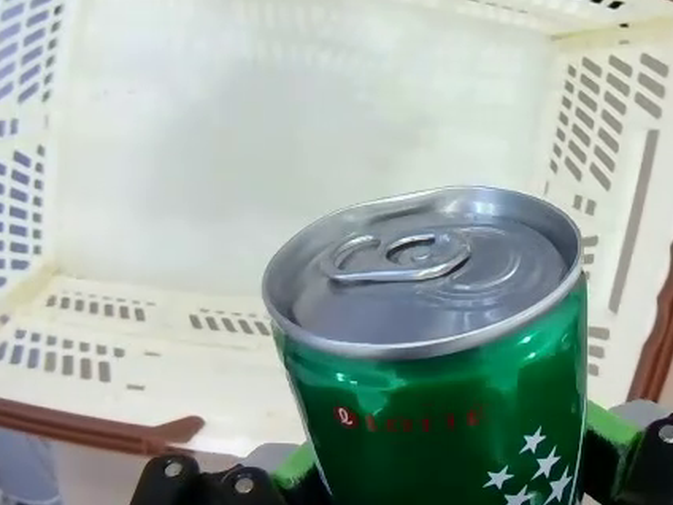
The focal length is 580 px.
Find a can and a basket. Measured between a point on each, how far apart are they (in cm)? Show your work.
Can: pixel (427, 310), depth ~ 9.0 cm
Basket: pixel (178, 59), depth ~ 37.9 cm
Offset across the image ~ 21.3 cm
Depth offset = 37.9 - 9.0 = 28.9 cm
Straight-line distance = sqrt(offset across the image**2 + depth offset**2) = sqrt(21.3**2 + 28.9**2) = 35.9 cm
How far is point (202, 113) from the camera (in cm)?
39.0
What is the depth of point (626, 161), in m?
0.319
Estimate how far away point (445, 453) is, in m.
0.087
